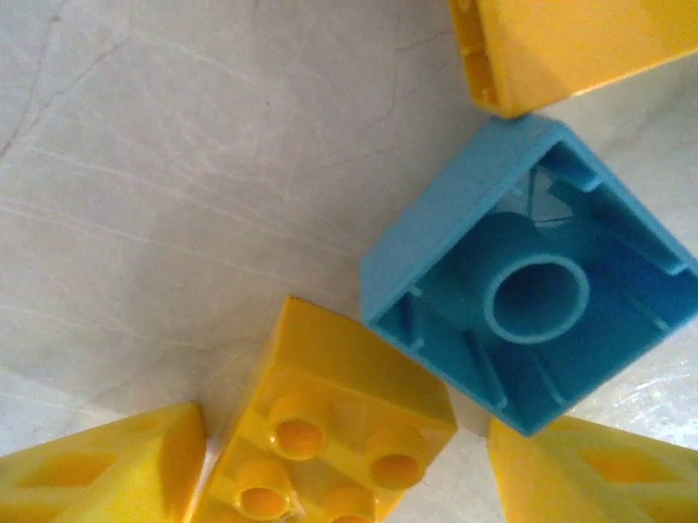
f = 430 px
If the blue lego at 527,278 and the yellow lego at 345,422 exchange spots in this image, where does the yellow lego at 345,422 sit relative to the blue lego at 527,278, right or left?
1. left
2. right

2. right

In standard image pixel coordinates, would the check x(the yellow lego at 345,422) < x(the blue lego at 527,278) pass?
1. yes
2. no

1. yes

